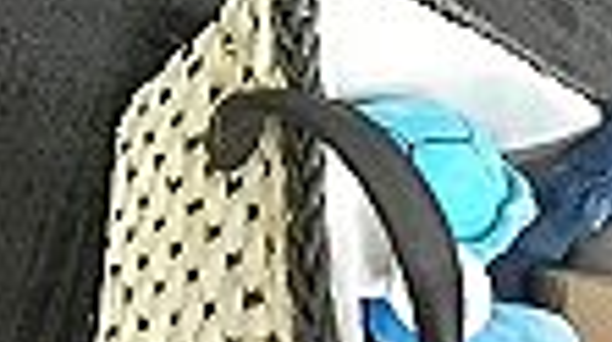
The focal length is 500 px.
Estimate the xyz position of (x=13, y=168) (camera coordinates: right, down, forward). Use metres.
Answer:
(-0.173, -0.002, 0.296)

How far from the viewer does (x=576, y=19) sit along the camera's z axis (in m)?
0.72

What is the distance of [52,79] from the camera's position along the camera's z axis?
31.2 cm

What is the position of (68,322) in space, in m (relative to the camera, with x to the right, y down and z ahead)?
(-0.143, 0.091, 0.302)

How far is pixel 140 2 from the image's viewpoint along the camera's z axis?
1.148ft

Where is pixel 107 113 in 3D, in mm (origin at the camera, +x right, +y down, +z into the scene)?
(-131, -38, 328)

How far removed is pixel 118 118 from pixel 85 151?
31mm

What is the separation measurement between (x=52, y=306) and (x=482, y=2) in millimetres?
548

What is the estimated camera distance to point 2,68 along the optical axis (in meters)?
0.30

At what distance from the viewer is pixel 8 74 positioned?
30.0cm

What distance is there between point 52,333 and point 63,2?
0.680 feet

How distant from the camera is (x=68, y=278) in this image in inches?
11.99

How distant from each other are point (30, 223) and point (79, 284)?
0.05 metres

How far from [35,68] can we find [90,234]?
0.11 metres

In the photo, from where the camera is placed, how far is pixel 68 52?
1.049ft

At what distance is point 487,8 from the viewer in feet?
1.96

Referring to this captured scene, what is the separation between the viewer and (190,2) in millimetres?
371
